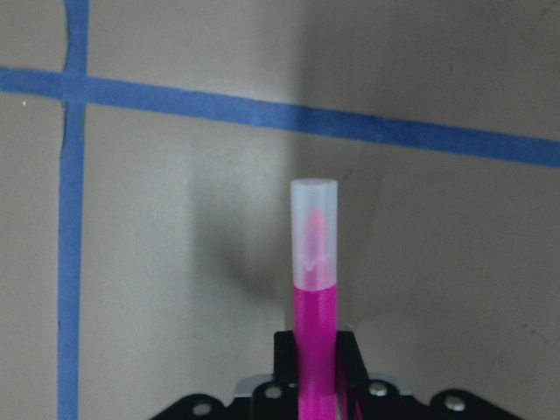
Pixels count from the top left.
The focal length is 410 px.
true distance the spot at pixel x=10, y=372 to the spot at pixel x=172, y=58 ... 6 inches
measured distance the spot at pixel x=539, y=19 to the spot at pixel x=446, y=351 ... 5 inches
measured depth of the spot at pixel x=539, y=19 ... 6 inches
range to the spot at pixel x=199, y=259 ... 7 inches
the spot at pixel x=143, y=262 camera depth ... 7 inches
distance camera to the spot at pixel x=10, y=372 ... 7 inches
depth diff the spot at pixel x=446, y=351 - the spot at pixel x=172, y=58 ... 1 inch
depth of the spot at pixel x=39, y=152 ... 6 inches
